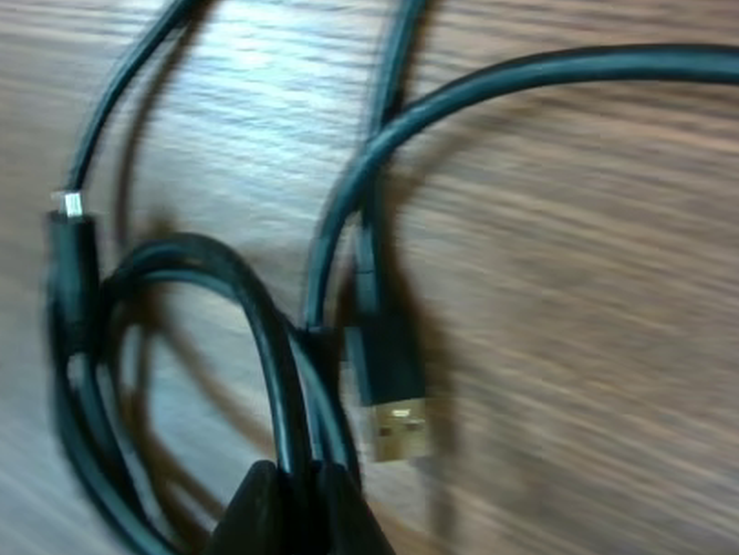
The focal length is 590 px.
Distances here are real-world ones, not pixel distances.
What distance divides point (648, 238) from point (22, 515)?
0.208m

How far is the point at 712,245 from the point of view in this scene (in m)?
0.111

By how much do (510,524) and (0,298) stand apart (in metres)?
0.169

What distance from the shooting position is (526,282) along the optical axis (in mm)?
124

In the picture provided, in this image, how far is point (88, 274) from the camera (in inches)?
6.10

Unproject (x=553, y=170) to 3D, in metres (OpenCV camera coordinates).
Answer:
(0.035, -0.021, 0.120)

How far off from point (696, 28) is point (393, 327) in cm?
7.8

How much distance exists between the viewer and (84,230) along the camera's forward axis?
0.503 ft

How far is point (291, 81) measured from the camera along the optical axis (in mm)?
138

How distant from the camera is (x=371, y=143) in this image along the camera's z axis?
12.9 centimetres

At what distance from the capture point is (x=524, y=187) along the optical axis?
12.2 centimetres

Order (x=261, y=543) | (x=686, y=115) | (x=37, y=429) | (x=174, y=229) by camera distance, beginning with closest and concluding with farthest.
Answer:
(x=261, y=543)
(x=686, y=115)
(x=174, y=229)
(x=37, y=429)

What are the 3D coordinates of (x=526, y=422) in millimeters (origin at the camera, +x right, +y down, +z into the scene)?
(32, 30, 126)

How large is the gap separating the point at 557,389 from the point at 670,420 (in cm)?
2.0

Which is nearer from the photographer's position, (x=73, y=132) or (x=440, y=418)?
(x=440, y=418)

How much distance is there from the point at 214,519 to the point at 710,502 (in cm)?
11.7

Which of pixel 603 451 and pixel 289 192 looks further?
pixel 289 192

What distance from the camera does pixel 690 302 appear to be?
113mm

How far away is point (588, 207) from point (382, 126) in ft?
0.147

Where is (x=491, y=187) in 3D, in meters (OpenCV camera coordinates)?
(0.025, -0.018, 0.124)

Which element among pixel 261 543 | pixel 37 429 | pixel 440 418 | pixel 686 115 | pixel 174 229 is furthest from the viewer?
pixel 37 429

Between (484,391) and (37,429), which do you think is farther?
(37,429)

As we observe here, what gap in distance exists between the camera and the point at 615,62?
0.365 feet
